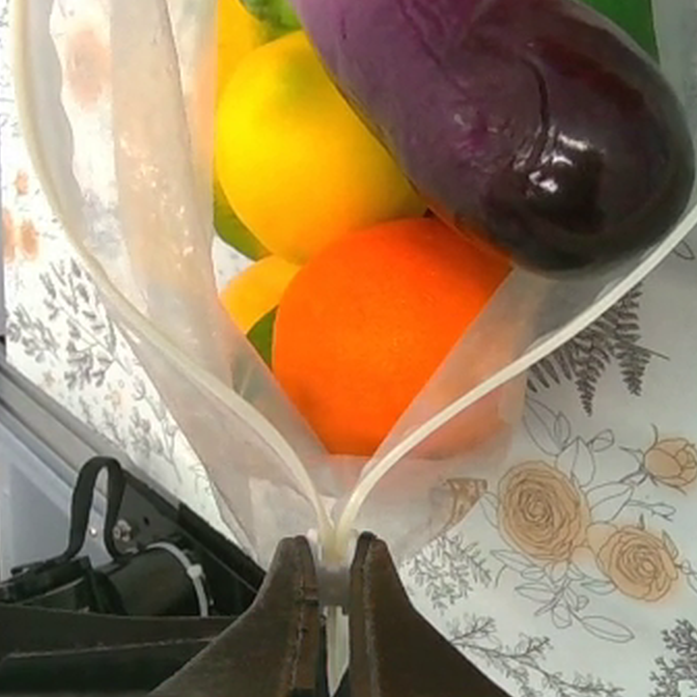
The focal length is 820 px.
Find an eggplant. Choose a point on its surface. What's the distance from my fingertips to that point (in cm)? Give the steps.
Where the fingertips would meet: at (339, 560), depth ≈ 14.9 cm
Eggplant: at (523, 113), depth ≈ 13.7 cm
Forward = object depth - fingertip depth = 13.7 - 14.9 = -1.2 cm
Right of the fingertips ≈ 3.1 cm
Down from the fingertips ≈ -7.7 cm
Distance = √(forward² + right² + down²) = √((-1.2)² + 3.1² + (-7.7)²) = 8.4 cm
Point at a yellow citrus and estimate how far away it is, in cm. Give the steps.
Pixel: (308, 175)
Opposite edges: (235, 73), (347, 232)
Span in pixels = √((347 - 235)² + (232 - 73)²) = 194 px
Actual span ≈ 5.3 cm
Distance from the camera = focal length × actual span / span in pixels = 820 × 5.3 / 194 = 22.4 cm
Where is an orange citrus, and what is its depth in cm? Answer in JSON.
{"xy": [380, 305], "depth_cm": 20.8}
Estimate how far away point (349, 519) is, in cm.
14.2
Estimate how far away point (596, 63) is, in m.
0.136
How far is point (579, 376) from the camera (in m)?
0.283
